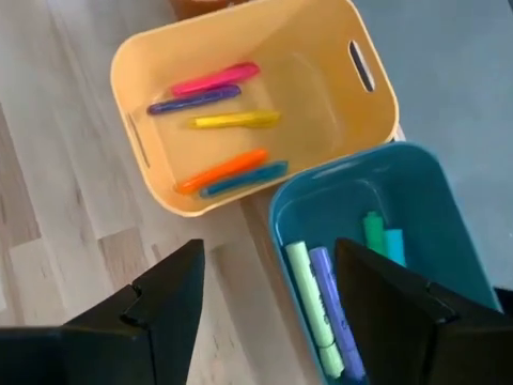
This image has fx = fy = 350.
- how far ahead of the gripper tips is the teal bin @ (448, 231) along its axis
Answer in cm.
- 15.6 cm
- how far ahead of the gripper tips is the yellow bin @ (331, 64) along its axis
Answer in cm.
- 25.2 cm
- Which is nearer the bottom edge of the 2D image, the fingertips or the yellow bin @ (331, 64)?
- the fingertips
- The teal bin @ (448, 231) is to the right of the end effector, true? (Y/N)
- Y
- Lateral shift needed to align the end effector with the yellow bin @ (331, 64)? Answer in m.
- 0.076 m to the right
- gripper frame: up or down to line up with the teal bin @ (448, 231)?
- down
